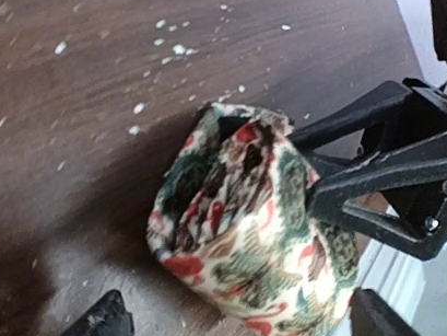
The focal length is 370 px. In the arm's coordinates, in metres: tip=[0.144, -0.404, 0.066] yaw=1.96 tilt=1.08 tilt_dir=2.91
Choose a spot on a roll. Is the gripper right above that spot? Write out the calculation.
Roll: pixel (248, 254)
Going straight down, the gripper lands at: (136, 290)
Error right in the picture ≈ 0.013 m
Error up in the picture ≈ 0.016 m
Picture right, in the arm's axes = (cos(yaw), sin(yaw)) = (cos(1.96), sin(1.96)) = (-0.379, 0.925)
Picture up, in the arm's axes = (-sin(yaw), cos(yaw)) = (-0.925, -0.379)
Move = error right · picture right + error up · picture up = 0.013 · (-0.379, 0.925) + 0.016 · (-0.925, -0.379) = (-0.020, 0.006) m
Target = tip + move = (0.144, -0.404) + (-0.020, 0.006) = (0.124, -0.398) m
Length of the move = √((-0.020)² + 0.006²) = 0.021 m
Lined up (within 0.02 m)? 0.021 ≥ 0.02, so no
